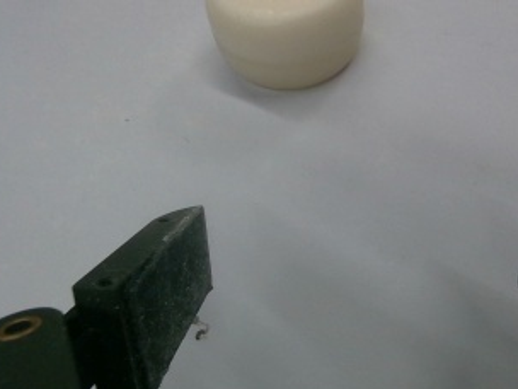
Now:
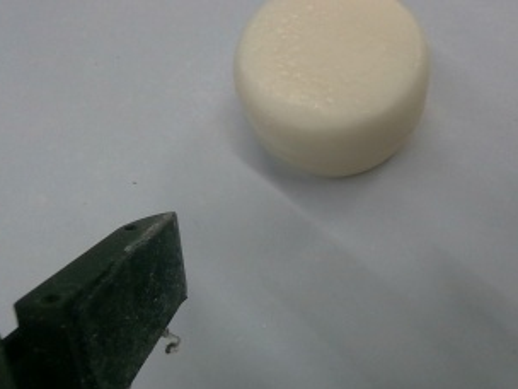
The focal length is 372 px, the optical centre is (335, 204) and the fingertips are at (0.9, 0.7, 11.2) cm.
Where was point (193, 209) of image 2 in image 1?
[182, 131]
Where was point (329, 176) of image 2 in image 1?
[295, 87]
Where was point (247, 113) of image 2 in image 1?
[218, 30]
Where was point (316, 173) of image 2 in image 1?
[283, 85]
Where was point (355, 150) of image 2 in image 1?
[312, 47]
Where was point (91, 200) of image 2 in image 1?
[89, 139]
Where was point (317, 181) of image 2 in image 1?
[285, 95]
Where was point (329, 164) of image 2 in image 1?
[293, 66]
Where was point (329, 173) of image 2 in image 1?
[295, 81]
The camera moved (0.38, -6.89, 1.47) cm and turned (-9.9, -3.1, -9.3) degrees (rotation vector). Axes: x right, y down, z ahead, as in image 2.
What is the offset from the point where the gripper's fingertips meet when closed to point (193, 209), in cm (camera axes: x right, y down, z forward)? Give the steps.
In image 1: (182, 131)
Lens distortion: small
Corrected for the turn = (182, 131) rotated by (9.9, 3.1, 9.3) degrees = (217, 40)
Disparity in y = 40 − 209 = -169 px
Pixels from centre = 40 − 204 = -164 px
Depth = (focal length × move down − pixels from centre × move ahead) ÷ disparity = (372 × (-6.89) − (-164) × 1.47) ÷ (-169) = (-2563.08 − (-241.08)) ÷ (-169) = -2322 ÷ (-169) = 13.7 cm
Right of the camera = (x − centre x) × depth ÷ focal length = (193 − 335) × 13.7 ÷ 372 = -5.2 cm
Down from the camera = (y − centre y) × depth ÷ focal length = (209 − 204) × 13.7 ÷ 372 = 0.2 cm
From the fingertips = (right, down, depth) − fingertips = (-5.2, 0.2, 13.7) − (0.9, 0.7, 11.2) = (-6.1, -0.5, 2.5) cm
Is that point where the fingertips would close? no
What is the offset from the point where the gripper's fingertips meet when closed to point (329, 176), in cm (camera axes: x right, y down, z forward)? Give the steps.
In image 1: (295, 87)
Lens distortion: small
Corrected for the turn = (295, 87) rotated by (9.9, 3.1, 9.3) degrees = (339, 8)
Disparity in y = 8 − 176 = -168 px
Pixels from centre = 8 − 204 = -196 px
Depth = (focal length × move down − pixels from centre × move ahead) ÷ disparity = (372 × (-6.89) − (-196) × 1.47) ÷ (-168) = (-2563.08 − (-288.12)) ÷ (-168) = -2274.96 ÷ (-168) = 13.5 cm
Right of the camera = (x − centre x) × depth ÷ focal length = (329 − 335) × 13.5 ÷ 372 = -0.2 cm
Down from the camera = (y − centre y) × depth ÷ focal length = (176 − 204) × 13.5 ÷ 372 = -1.0 cm
From the fingertips = (right, down, depth) − fingertips = (-0.2, -1.0, 13.5) − (0.9, 0.7, 11.2) = (-1.1, -1.7, 2.3) cm
Is that point where the fingertips would close? no
